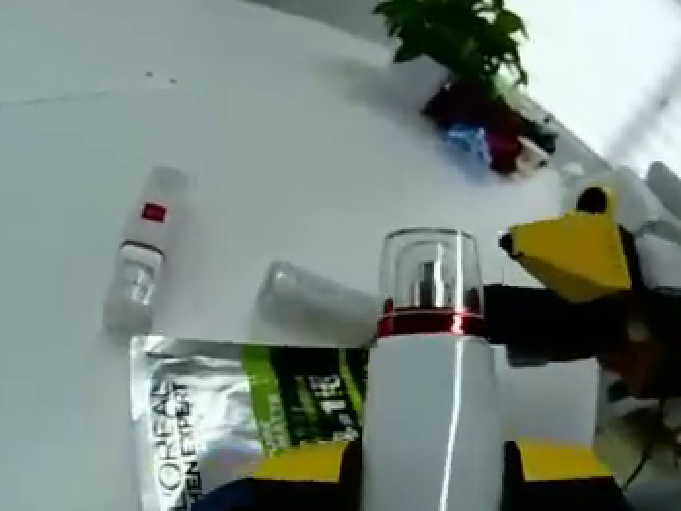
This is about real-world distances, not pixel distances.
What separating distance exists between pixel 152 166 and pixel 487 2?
0.83 meters

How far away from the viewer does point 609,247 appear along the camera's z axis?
0.12 metres

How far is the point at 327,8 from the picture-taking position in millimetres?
2256

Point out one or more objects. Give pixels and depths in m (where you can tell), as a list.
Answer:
- clear-capped tube (322, 300)
- sachet (251, 418): 0.197 m
- small white tube (141, 249): 0.212 m
- white pump bottle (429, 451): 0.091 m

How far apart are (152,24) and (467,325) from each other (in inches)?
26.64

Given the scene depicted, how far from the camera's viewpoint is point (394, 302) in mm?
124

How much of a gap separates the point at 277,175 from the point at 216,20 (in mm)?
536

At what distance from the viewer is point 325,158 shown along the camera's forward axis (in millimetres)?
470

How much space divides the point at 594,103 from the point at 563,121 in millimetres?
200

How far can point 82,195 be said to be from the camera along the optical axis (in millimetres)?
247

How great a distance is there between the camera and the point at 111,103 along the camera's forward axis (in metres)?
0.34

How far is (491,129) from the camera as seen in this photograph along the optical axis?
33.80 inches

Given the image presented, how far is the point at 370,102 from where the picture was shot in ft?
2.48

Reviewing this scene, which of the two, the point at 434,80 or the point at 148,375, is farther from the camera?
the point at 434,80

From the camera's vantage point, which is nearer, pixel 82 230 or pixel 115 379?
pixel 115 379

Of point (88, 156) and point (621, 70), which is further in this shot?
point (621, 70)

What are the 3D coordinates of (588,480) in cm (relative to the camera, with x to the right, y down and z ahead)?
(5.2, 5.0, 6.8)

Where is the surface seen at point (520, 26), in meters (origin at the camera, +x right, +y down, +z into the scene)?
(0.415, -0.575, 0.834)
